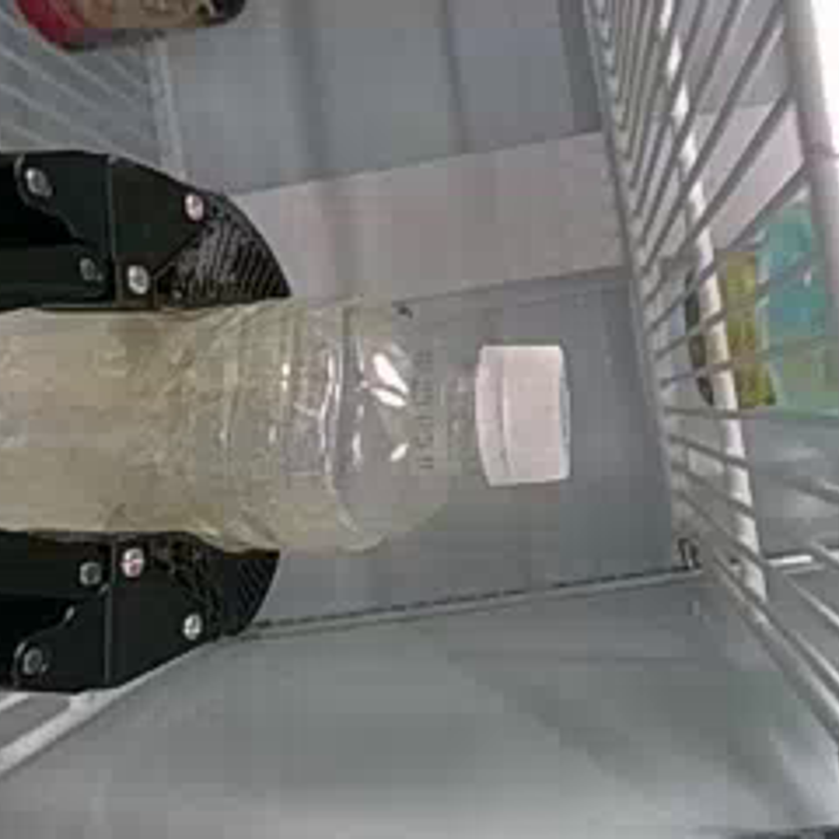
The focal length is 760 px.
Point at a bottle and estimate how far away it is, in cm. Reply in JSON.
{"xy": [277, 424], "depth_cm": 14.0}
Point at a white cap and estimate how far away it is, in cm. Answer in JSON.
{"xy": [519, 372], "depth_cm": 15.7}
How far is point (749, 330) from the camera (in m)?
0.294
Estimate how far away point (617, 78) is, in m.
0.448
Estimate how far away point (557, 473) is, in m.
0.162
